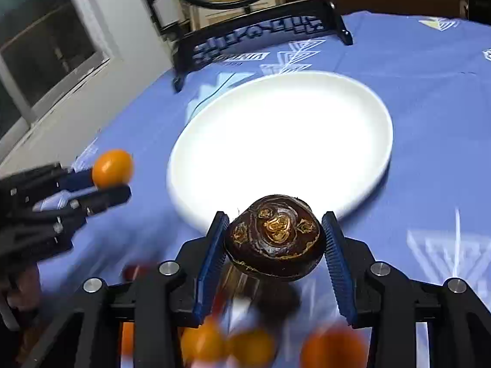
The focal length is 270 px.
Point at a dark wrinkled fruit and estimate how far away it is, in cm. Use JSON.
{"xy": [278, 238], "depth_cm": 10.2}
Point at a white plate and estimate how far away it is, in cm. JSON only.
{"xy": [311, 136], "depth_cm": 31.3}
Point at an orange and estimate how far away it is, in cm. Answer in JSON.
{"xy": [112, 169], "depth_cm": 17.9}
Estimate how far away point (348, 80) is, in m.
0.325
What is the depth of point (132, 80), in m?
1.287
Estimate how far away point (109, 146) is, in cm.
43.1
